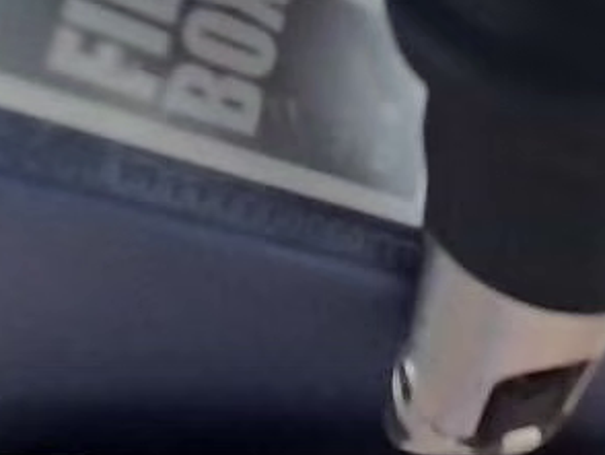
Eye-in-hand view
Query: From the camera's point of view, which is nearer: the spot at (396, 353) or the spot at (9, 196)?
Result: the spot at (9, 196)
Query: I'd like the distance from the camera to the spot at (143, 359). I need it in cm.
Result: 11.1cm
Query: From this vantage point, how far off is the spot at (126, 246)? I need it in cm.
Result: 8.0cm
